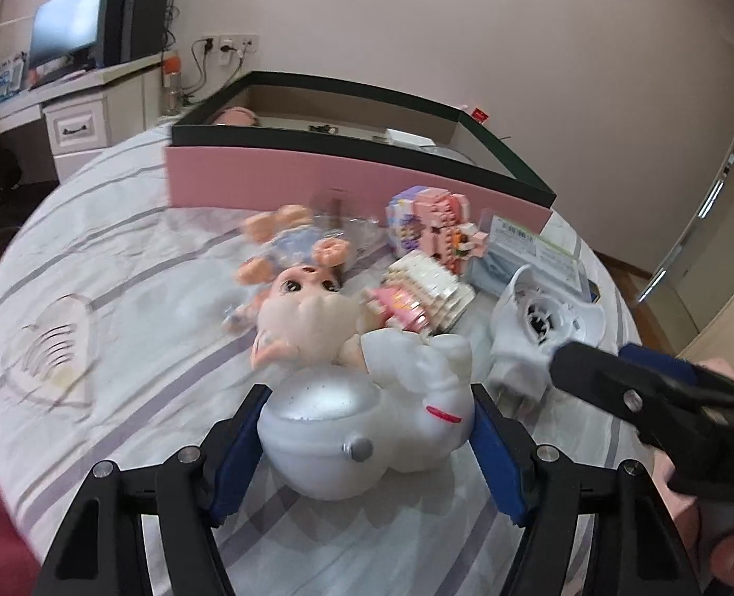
Question: In this photo, does the pig-faced doll near column 310, row 306 lie less than 24 cm from the point the shot was taken from?
Answer: yes

Question: Guess how far point column 267, row 214 is from the lens. Report lengths in centimeters. A rough figure will do. Number only.
Answer: 14

Question: Which one's nearer, point column 414, row 223 or point column 100, row 351?
Answer: point column 100, row 351

Question: Which one's nearer, point column 245, row 174 or point column 372, row 132?
Answer: point column 245, row 174

Question: How far is point column 184, row 505 from me, looking through this camera (centimeters)? A rough figure will do. Number only.
Answer: 5

Question: In this picture, how far from the camera is point column 209, row 84 (centimeters)? A rough figure will do. Number only.
Answer: 104

Question: Estimate how far the pig-faced doll near column 310, row 306 lies from point column 100, row 351 in the physical scene. Report lengths in centimeters. A rough figure will do. Number only.
Answer: 10

Question: Tell me how far it is between point column 372, row 132 and point column 184, row 505. Report lengths in centimeters. A rough figure will do. Number only.
Answer: 40

